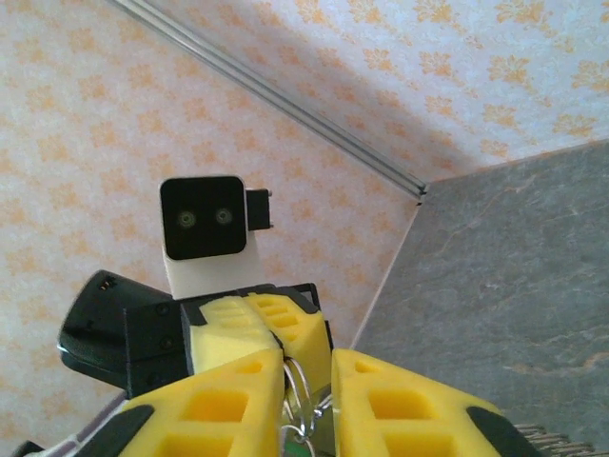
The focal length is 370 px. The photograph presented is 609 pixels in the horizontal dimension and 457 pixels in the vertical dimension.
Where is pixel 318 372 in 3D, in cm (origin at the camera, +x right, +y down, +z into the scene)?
(0.3, 4.8, 12.2)

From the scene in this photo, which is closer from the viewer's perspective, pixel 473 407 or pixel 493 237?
pixel 473 407

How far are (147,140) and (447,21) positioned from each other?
1.948 feet

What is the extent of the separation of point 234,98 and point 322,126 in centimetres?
20.1

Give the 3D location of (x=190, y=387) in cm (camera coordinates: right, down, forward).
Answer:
(-2.2, 3.1, 7.0)

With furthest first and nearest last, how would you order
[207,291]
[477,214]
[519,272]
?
[477,214] → [519,272] → [207,291]

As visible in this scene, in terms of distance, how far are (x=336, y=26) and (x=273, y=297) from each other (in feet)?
1.646

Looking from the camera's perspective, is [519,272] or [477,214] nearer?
[519,272]

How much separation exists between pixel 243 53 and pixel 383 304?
0.582 m

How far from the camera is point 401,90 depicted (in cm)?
61.2

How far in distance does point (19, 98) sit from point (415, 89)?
0.728 metres

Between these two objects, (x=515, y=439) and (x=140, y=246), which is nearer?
(x=515, y=439)

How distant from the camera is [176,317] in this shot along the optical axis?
0.572 ft

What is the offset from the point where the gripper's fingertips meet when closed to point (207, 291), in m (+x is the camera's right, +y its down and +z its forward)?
(-0.051, -0.002, 0.094)

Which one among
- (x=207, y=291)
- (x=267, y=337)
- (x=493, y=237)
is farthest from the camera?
(x=493, y=237)

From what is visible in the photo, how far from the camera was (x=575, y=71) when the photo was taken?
41.8 centimetres

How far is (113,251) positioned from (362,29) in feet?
2.000

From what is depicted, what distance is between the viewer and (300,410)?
0.108 m

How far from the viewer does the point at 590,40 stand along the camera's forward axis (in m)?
0.378

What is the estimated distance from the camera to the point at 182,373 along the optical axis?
172mm

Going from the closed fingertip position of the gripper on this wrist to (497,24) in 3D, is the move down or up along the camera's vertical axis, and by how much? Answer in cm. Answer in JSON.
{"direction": "up", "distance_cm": 26.0}

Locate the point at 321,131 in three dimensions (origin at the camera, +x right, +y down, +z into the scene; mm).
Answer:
(29, -212, 843)

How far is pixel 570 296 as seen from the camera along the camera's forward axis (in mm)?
414

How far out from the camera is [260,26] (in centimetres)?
63.3

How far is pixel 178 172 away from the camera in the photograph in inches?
30.54

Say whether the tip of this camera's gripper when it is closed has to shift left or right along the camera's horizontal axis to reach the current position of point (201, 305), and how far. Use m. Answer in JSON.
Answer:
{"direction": "left", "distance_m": 0.046}

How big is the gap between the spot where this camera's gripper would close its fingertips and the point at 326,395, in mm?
36
